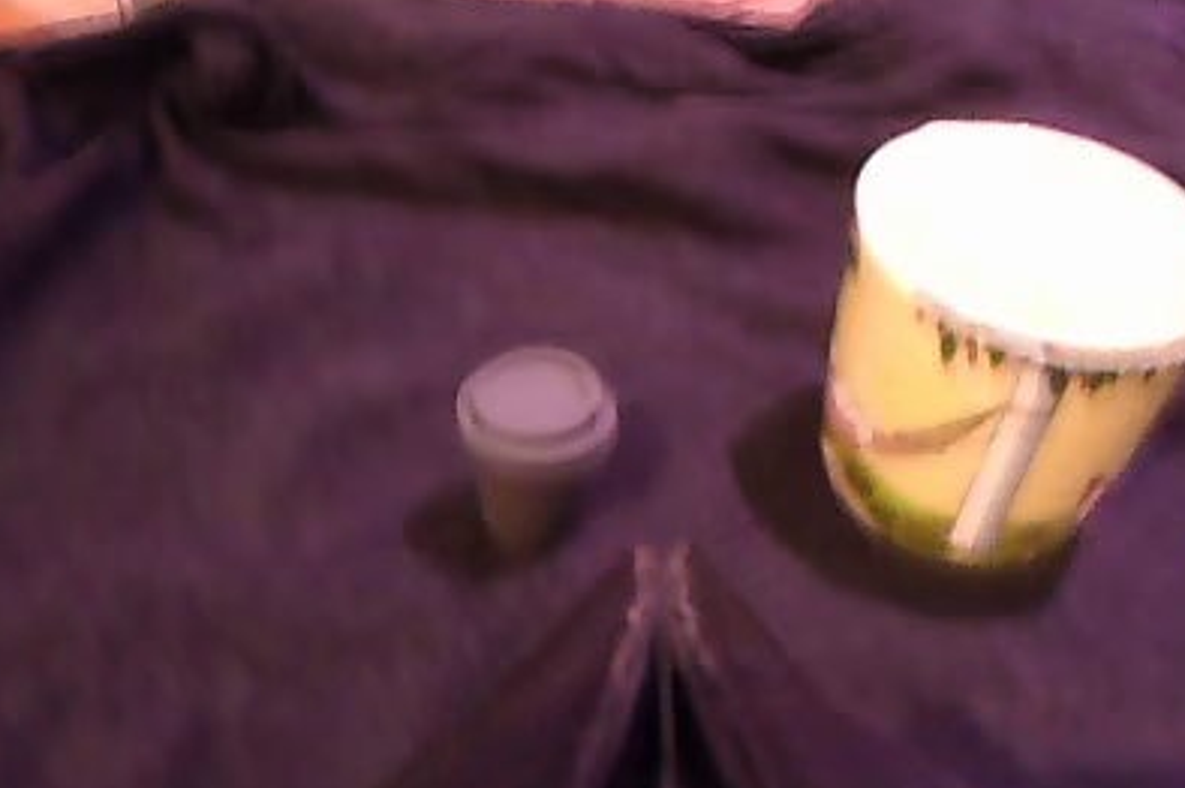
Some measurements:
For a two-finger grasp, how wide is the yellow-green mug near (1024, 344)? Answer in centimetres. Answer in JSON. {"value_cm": 7.6}
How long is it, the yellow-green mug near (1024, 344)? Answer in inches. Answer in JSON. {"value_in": 4.3}
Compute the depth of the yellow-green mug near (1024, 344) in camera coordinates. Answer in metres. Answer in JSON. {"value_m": 0.279}
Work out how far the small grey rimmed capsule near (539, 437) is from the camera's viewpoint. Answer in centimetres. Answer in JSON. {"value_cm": 29.9}
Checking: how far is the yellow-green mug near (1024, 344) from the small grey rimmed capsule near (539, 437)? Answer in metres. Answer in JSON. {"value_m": 0.105}
